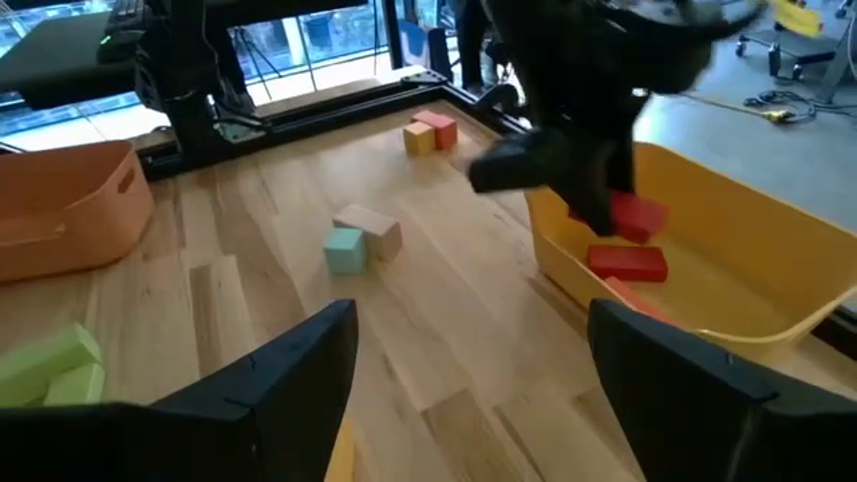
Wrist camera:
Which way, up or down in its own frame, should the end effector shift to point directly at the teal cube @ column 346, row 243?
To aim directly at the teal cube @ column 346, row 243, the end effector must shift, in its own frame, down.
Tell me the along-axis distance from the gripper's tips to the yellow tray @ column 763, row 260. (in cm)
I'd say 20.5 centimeters.
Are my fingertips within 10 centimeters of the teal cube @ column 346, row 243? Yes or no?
no
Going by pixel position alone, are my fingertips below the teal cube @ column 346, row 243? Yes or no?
Yes.
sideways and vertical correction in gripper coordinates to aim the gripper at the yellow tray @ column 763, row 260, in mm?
To line the gripper up with the yellow tray @ column 763, row 260 in its own frame, it should move 236 millimeters to the right and 72 millimeters down.
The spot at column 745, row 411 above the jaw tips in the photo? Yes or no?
No.
